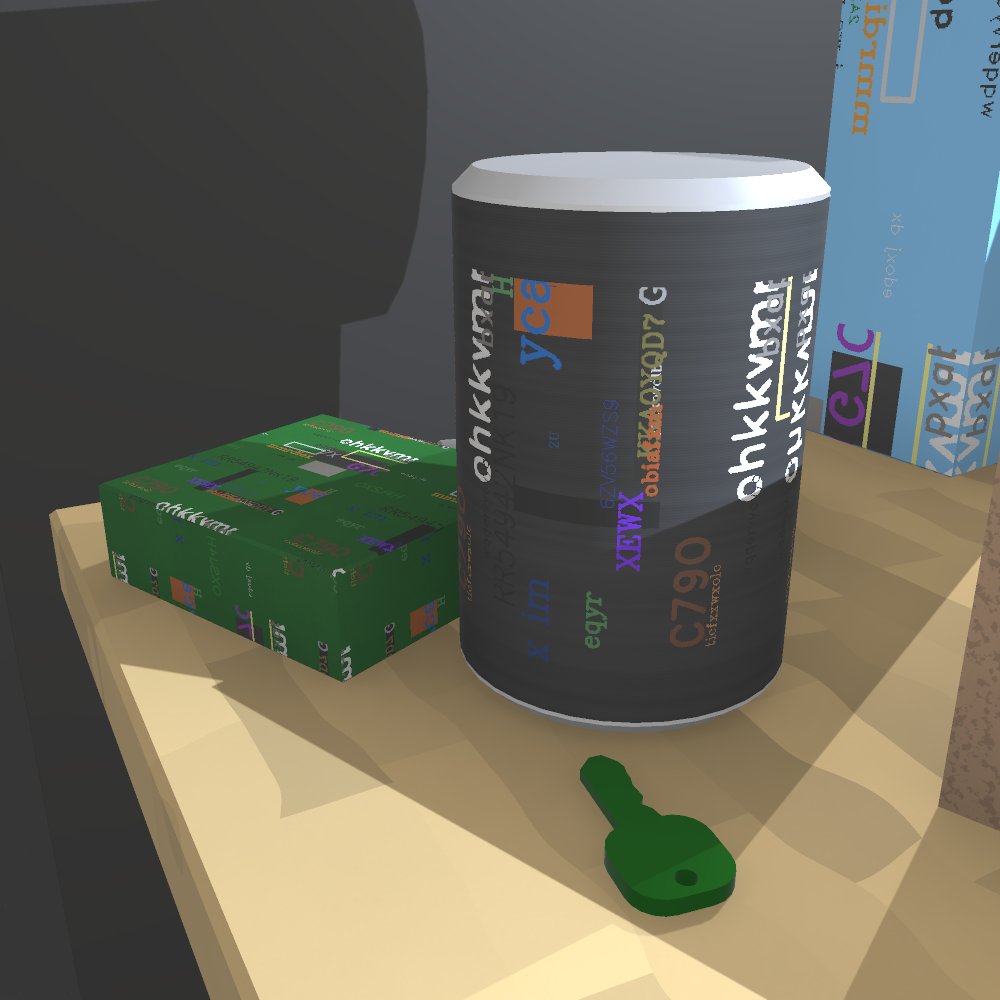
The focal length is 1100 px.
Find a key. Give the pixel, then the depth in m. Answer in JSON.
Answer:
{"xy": [656, 848], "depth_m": 0.187}

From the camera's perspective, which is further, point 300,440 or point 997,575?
point 300,440

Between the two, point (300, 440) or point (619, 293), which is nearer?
point (619, 293)

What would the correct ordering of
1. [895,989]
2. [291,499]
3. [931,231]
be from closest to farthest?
[895,989], [291,499], [931,231]

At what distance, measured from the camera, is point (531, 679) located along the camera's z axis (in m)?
0.225

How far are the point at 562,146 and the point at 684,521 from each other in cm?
52.6

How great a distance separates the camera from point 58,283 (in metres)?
0.570

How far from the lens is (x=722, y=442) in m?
0.202

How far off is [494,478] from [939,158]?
0.709 feet

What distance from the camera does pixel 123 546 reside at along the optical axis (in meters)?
0.287

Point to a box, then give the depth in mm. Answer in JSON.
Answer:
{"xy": [298, 539], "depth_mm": 251}

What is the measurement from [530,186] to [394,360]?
0.488 meters

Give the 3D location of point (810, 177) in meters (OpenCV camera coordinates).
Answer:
(0.057, -0.059, 0.201)

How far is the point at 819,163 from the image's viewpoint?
78.1cm

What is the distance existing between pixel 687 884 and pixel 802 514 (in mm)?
175

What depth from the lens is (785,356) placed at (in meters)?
0.204

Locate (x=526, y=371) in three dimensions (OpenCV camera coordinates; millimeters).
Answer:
(5, -24, 202)

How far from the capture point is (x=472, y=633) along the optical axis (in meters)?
0.238

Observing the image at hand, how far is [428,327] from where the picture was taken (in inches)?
26.70
